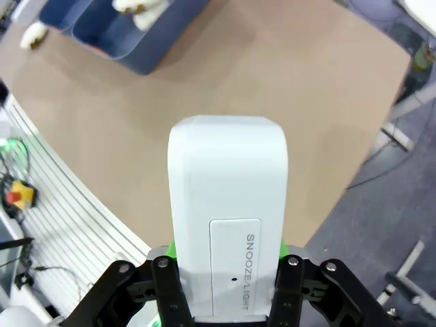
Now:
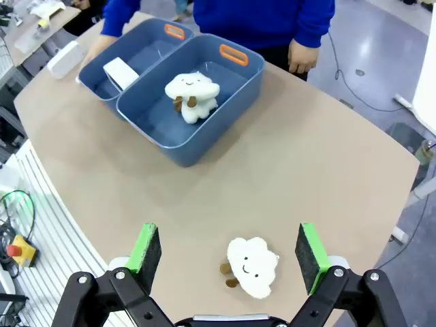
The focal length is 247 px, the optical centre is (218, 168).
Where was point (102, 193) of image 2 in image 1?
[74, 118]
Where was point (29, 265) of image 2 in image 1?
[30, 206]
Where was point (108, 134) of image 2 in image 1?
[74, 61]
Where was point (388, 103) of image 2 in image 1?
[388, 5]
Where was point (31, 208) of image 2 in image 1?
[25, 151]
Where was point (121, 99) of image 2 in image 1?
[76, 25]
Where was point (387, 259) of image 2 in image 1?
[391, 165]
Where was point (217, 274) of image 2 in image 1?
hidden
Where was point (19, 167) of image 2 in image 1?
[8, 117]
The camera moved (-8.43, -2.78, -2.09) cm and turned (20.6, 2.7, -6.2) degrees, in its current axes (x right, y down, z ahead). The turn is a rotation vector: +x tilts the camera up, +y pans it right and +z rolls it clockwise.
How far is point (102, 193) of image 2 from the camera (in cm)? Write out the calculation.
Match in image 1: (74, 118)
Lens distortion: too large to triangulate
Depth: about 49.1 cm
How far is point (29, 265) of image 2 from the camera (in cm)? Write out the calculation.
Match in image 1: (30, 206)
Lens distortion: too large to triangulate
Depth: about 57.1 cm
